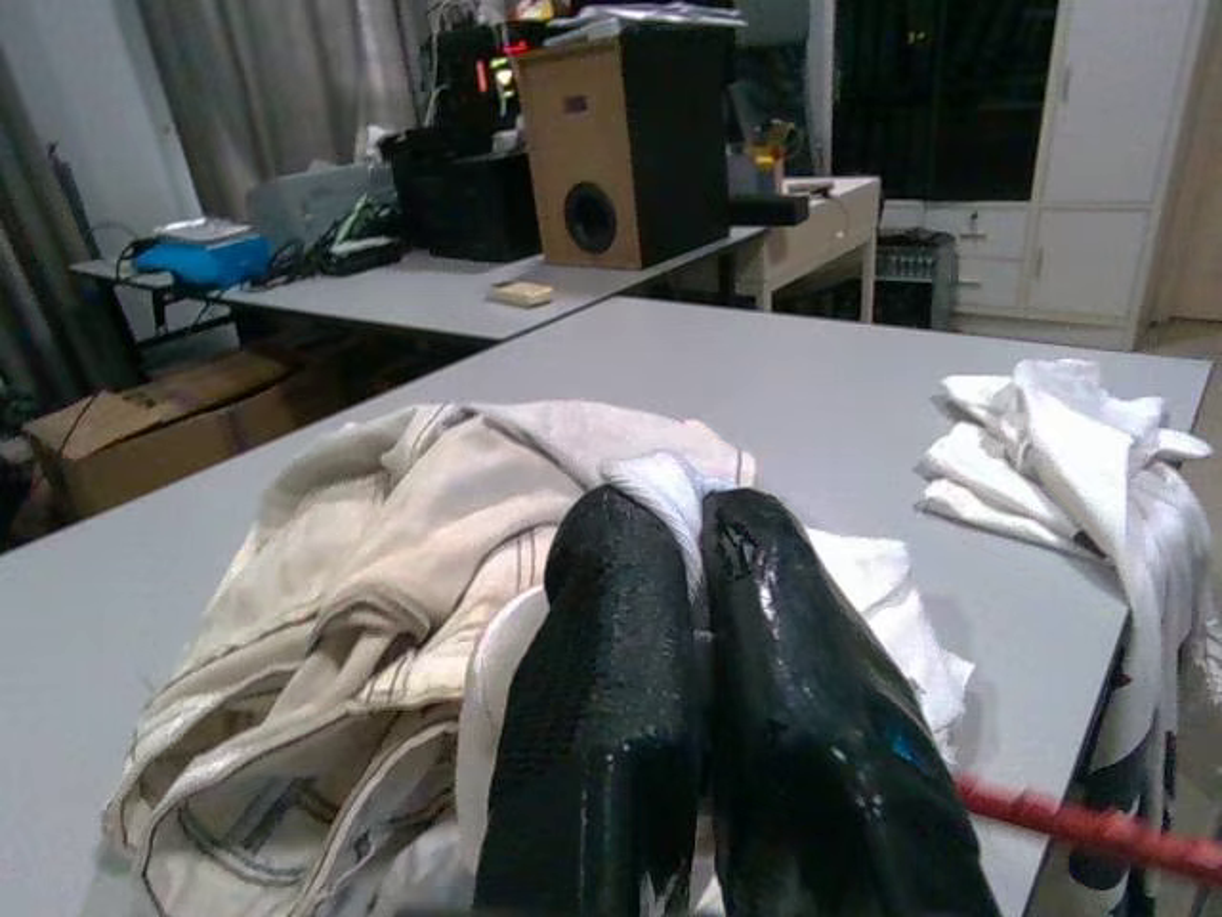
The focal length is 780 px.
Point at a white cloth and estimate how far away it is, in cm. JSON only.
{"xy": [291, 759], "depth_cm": 27.6}
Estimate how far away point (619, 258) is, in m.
1.215
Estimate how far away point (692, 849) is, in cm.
6.4
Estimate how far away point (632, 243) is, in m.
1.186
